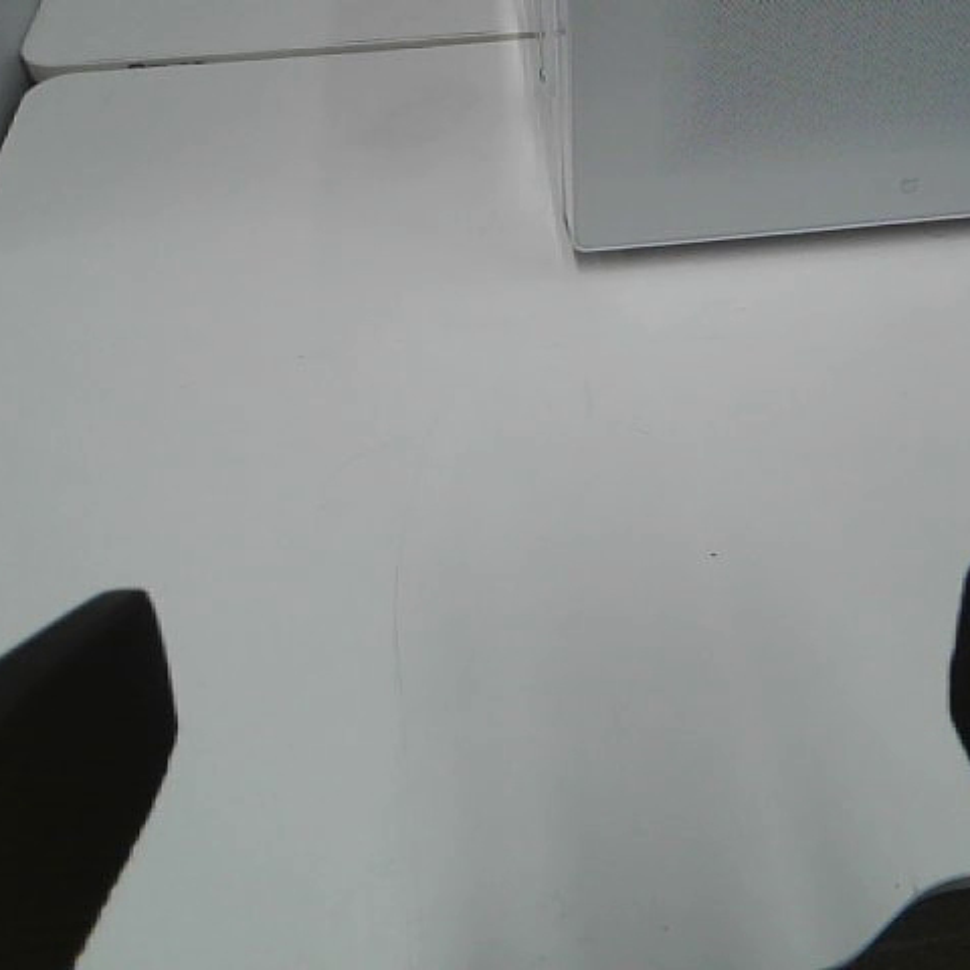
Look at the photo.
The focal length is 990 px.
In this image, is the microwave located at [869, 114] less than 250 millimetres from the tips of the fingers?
No.
